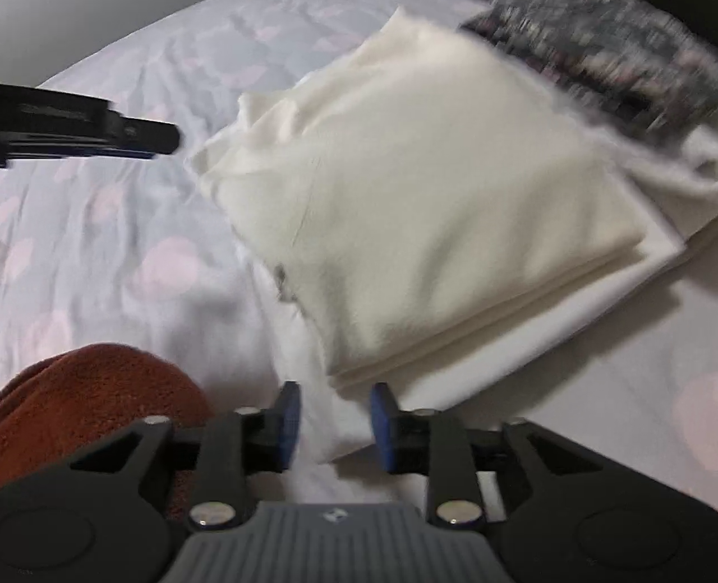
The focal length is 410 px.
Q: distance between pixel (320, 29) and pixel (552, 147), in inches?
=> 22 inches
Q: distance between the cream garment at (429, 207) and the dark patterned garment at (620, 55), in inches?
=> 8 inches
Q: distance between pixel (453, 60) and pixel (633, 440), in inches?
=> 12 inches
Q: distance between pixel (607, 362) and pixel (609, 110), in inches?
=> 7 inches
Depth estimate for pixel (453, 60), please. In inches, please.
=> 11 inches
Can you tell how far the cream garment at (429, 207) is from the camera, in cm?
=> 22 centimetres
